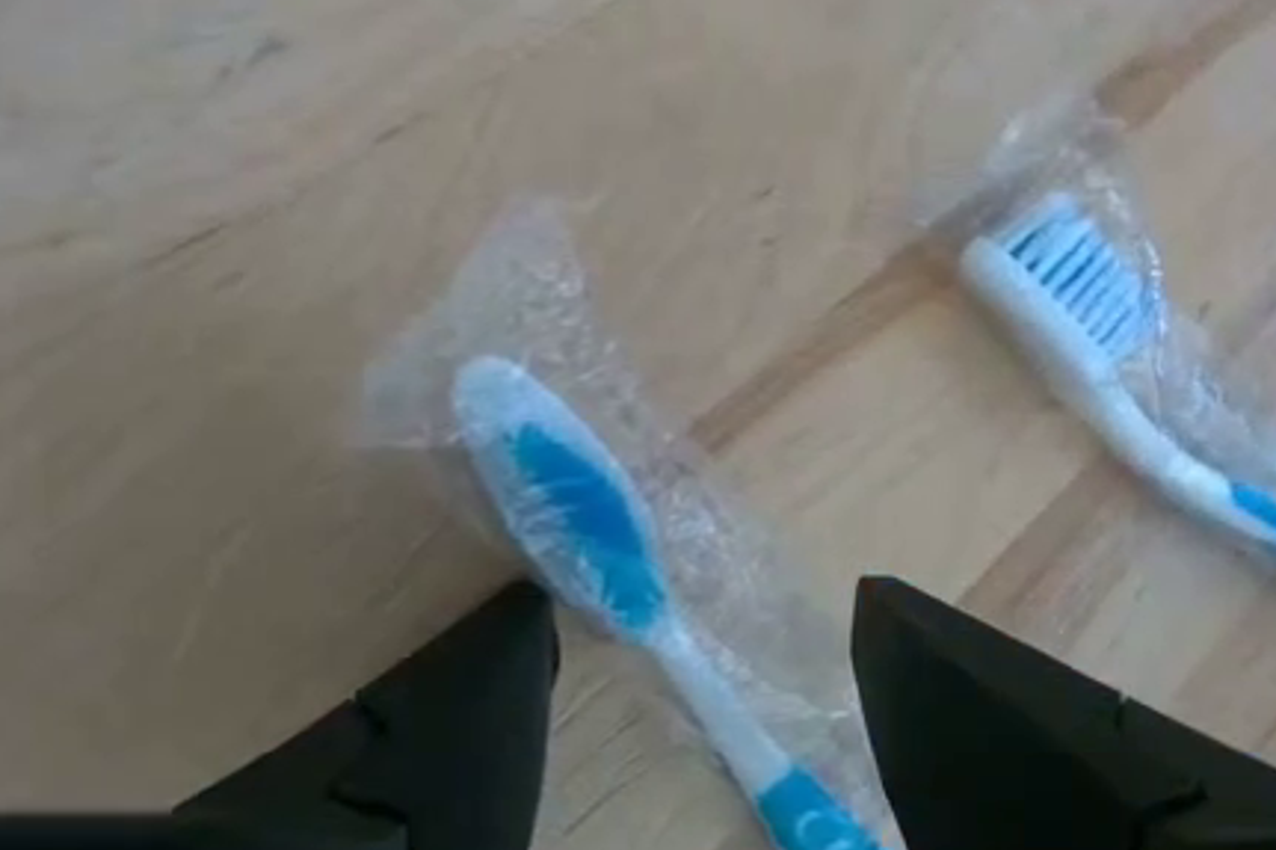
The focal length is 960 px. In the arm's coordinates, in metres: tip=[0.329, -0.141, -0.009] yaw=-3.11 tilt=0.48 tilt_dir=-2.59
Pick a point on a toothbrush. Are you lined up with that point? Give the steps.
Toothbrush: pixel (561, 490)
Going straight down, the gripper lands at: (694, 609)
Error right in the picture ≈ -0.018 m
Error up in the picture ≈ 0.017 m
Picture right, in the arm's axes = (cos(yaw), sin(yaw)) = (cos(-3.11), sin(-3.11)) = (-1.000, -0.032)
Picture up, in the arm's axes = (-sin(yaw), cos(yaw)) = (0.032, -1.000)
Move = error right × picture right + error up × picture up = -0.018 × (-1.000, -0.032) + 0.017 × (0.032, -1.000) = (0.019, -0.016) m
New position = tip + move = (0.329, -0.141) + (0.019, -0.016) = (0.348, -0.157) m
Length of the move = √(0.019² + (-0.016)²) = 0.025 m
Lined up (within 0.02 m)? 0.025 ≥ 0.02, so no
